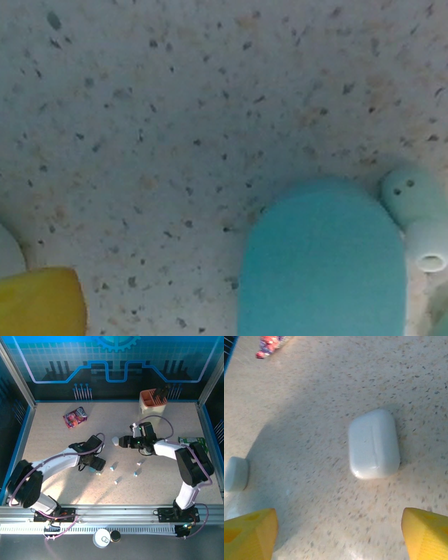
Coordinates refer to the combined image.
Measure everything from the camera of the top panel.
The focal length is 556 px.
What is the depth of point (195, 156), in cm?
15.5
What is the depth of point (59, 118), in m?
0.158
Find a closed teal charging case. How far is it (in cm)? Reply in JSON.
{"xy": [322, 302], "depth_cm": 13.0}
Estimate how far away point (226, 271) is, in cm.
15.7
